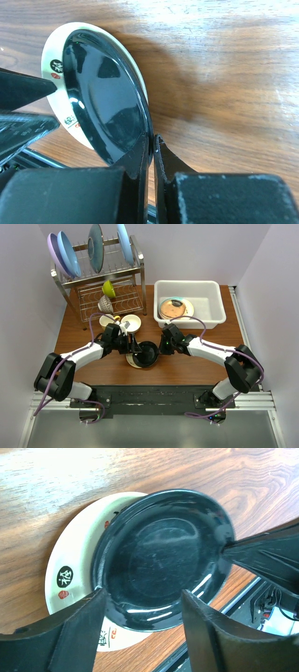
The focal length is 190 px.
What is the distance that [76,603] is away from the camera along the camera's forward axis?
0.109 metres

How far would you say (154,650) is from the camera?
9.96 inches

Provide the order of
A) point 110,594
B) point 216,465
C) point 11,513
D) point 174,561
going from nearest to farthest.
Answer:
point 11,513, point 110,594, point 174,561, point 216,465

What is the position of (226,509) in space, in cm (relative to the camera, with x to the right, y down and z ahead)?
(11.4, -7.4, 28.0)

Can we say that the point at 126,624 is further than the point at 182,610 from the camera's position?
Yes

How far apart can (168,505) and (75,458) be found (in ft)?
0.264

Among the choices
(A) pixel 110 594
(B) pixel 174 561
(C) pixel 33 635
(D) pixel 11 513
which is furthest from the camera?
(B) pixel 174 561

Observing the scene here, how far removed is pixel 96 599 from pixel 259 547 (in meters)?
0.154

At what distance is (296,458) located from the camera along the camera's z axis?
0.401 m

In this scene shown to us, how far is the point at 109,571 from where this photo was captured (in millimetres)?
160

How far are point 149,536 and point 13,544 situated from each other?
0.103 metres

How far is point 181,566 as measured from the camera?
20.5 cm

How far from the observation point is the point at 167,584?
7.97 inches

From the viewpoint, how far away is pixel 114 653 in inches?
8.31

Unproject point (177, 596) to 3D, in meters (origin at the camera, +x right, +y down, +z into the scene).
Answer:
(0.031, 0.042, 0.213)

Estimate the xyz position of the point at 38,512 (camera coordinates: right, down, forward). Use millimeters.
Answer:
(-79, -34, 136)

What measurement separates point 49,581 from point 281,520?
487mm

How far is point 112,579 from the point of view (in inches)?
6.43

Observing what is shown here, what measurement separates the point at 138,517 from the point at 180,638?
209 millimetres

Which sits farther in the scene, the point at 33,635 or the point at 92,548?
the point at 92,548

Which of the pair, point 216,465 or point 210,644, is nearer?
point 210,644

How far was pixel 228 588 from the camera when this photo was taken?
34.5 centimetres
